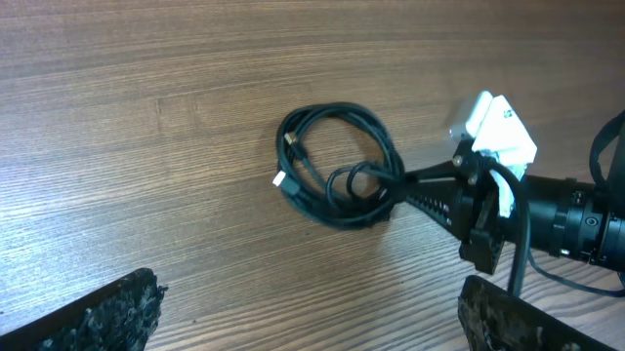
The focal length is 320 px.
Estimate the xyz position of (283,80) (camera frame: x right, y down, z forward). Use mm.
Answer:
(-34, -113, 372)

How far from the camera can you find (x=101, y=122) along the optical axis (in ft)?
1.006

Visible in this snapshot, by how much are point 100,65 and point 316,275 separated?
309mm

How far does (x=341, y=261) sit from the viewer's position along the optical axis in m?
0.333

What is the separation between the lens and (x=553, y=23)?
537 millimetres

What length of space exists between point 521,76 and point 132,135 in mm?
541

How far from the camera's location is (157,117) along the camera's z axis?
0.322 meters

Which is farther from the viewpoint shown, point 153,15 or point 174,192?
point 153,15

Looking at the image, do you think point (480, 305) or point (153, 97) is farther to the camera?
point (153, 97)

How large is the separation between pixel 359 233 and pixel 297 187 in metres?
0.086

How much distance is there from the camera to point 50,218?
27.5cm

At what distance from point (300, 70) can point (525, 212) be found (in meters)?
0.280

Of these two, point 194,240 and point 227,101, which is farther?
point 227,101

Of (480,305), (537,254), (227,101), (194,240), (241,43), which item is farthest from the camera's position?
(537,254)

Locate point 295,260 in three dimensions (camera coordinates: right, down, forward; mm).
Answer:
(-18, 86, 321)

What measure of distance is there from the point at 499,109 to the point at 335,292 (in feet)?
0.732

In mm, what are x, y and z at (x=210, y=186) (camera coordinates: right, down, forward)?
(-103, 10, 318)

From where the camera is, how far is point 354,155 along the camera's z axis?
0.370m

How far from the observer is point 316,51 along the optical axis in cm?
39.5

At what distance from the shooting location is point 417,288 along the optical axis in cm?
34.8

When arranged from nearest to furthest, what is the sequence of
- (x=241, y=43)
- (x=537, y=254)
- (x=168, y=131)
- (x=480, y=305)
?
(x=480, y=305)
(x=168, y=131)
(x=241, y=43)
(x=537, y=254)

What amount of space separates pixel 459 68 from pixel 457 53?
26mm

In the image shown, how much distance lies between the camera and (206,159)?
0.324 m
